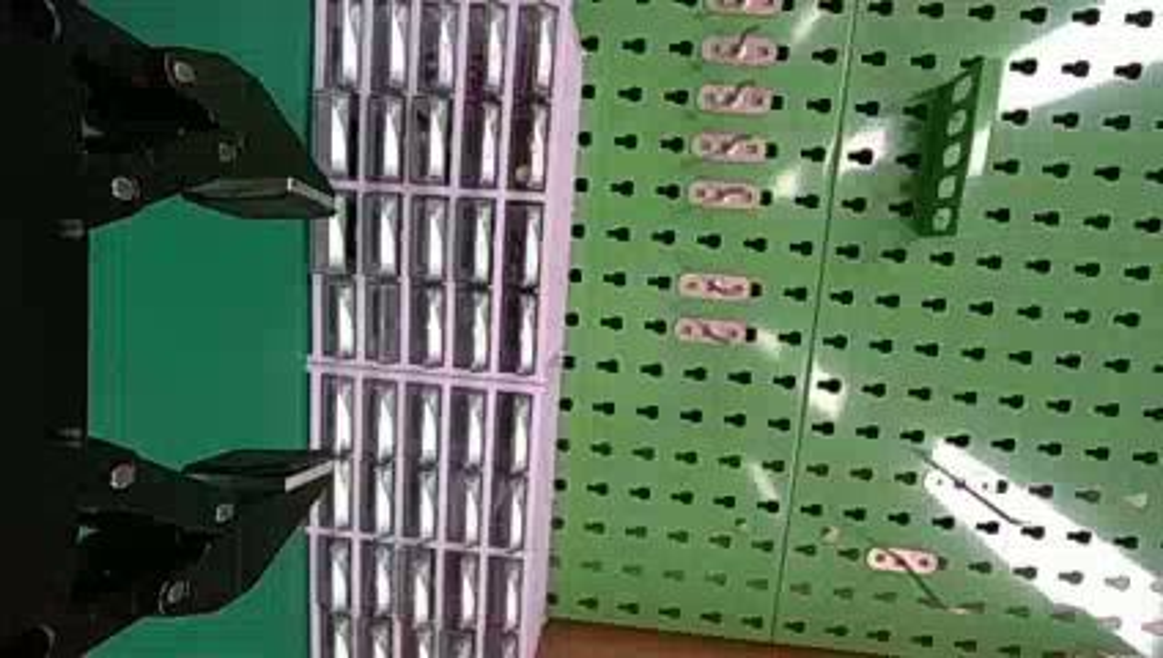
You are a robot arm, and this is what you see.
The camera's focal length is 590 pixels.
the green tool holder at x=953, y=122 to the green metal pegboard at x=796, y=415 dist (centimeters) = 39.2
